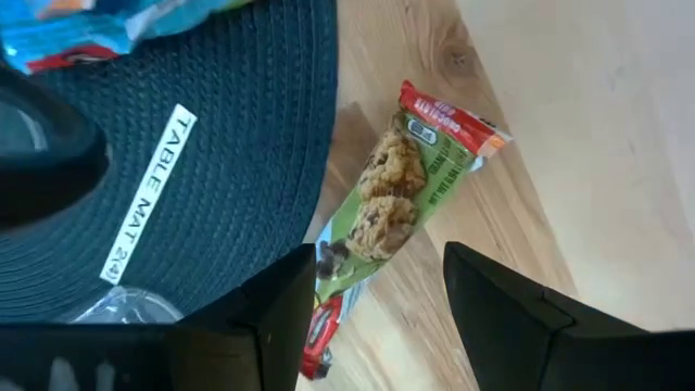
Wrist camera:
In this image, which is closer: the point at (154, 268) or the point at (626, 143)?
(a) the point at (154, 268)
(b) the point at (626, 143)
b
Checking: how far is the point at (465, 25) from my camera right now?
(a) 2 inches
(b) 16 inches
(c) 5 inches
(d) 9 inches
c
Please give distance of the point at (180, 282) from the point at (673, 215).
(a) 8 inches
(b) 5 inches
a
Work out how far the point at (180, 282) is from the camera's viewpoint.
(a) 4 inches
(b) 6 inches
b
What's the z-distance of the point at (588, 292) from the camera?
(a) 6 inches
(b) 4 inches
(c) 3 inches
a
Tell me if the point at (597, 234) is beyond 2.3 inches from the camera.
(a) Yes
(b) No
a
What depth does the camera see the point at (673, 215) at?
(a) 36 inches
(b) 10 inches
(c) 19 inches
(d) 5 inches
d
